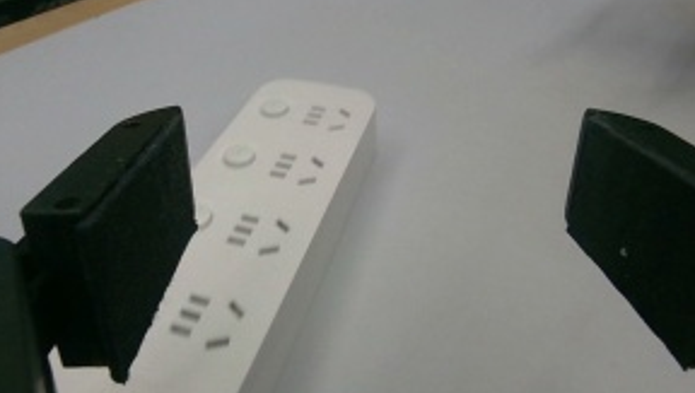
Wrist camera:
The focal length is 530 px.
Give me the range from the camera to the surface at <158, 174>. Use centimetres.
9.3 cm
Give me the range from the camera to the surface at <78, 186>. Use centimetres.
7.7 cm
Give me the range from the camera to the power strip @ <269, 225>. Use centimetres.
21.7 cm
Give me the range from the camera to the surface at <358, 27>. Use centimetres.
42.0 cm
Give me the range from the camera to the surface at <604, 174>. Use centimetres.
9.7 cm
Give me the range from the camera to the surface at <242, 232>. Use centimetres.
21.4 cm
